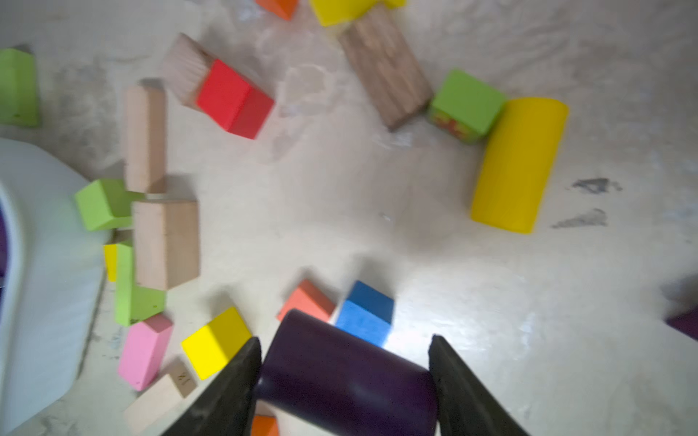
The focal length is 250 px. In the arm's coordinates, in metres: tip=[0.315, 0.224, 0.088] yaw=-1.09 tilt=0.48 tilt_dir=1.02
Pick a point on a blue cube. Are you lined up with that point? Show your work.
Blue cube: pixel (364, 317)
Where the gripper would land: (346, 356)
Gap right in the image ≈ -0.002 m
Gap up in the image ≈ -0.006 m (measured parallel to the ground, though from here the point appears above the landing spot)
Image right, in the arm's axes = (cos(yaw), sin(yaw)) = (cos(-1.09), sin(-1.09)) = (0.462, -0.887)
Image up, in the arm's axes = (-sin(yaw), cos(yaw)) = (0.887, 0.462)
Move = gap right * image right + gap up * image up = -0.002 * (0.462, -0.887) + (-0.006) * (0.887, 0.462) = (-0.006, -0.001) m
New position = tip + move = (0.315, 0.224) + (-0.006, -0.001) = (0.309, 0.223) m
Distance to move = sqrt((-0.006)^2 + (-0.001)^2) = 0.006 m
Lined up (within 0.02 m)? 0.006 < 0.02, so yes
